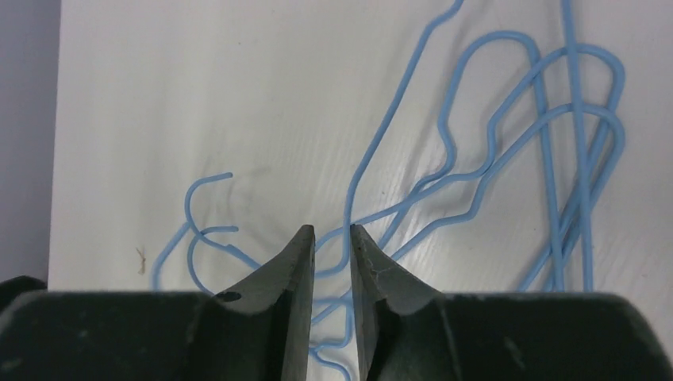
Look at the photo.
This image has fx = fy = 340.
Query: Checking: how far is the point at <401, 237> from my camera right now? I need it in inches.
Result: 8.1
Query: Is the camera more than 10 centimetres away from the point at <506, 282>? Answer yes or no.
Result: yes
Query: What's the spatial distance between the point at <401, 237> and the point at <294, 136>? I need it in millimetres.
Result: 101
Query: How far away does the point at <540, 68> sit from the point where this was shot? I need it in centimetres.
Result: 16.2
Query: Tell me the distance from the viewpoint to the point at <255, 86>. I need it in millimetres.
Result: 253
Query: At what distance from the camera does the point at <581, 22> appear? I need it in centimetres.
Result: 15.3
